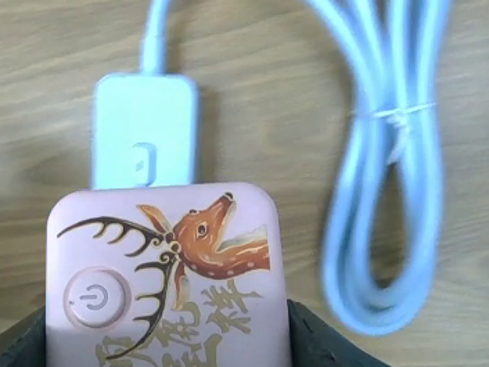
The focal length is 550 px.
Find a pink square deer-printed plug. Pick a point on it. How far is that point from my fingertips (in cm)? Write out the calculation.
Where the fingertips would meet: pixel (173, 318), depth ≈ 14.9 cm
Pink square deer-printed plug: pixel (166, 306), depth ≈ 12.2 cm
Ahead = object depth - fingertip depth = 12.2 - 14.9 = -2.7 cm
Right of the fingertips ≈ -0.1 cm
Down from the fingertips ≈ -0.6 cm
Total distance = sqrt(ahead^2 + right^2 + down^2) = sqrt((-2.7)^2 + (-0.1)^2 + (-0.6)^2) = 2.8 cm
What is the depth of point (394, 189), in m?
0.244
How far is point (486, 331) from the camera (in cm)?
24.4
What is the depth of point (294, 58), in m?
0.245
